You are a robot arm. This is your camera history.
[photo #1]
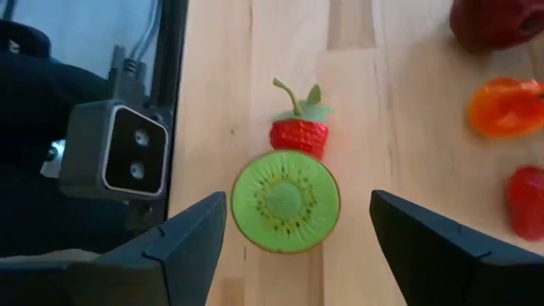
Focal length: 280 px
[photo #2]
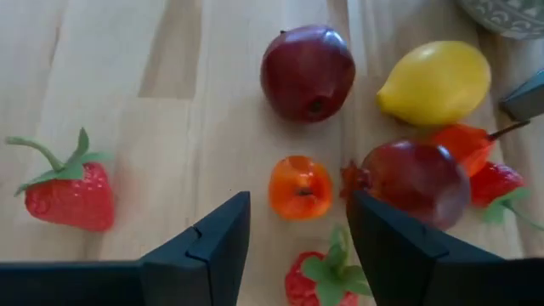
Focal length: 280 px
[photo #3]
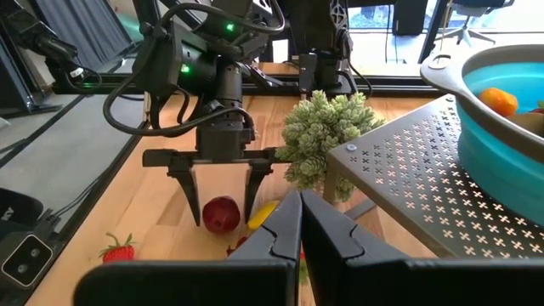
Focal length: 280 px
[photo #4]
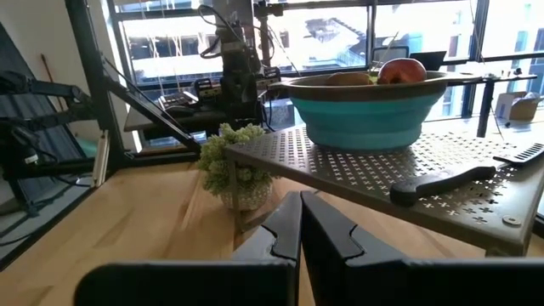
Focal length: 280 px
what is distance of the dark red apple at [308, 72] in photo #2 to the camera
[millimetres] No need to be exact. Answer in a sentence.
I'd say 121 mm.

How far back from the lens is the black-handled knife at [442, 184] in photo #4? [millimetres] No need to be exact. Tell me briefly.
216 mm, roughly.

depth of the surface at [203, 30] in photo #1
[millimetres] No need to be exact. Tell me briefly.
Depth: 198 mm.

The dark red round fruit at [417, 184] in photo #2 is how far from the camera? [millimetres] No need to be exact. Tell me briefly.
Roughly 108 mm from the viewpoint.

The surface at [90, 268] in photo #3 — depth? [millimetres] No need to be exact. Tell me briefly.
Looks like 319 mm.

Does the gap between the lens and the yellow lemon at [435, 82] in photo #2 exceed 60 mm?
yes

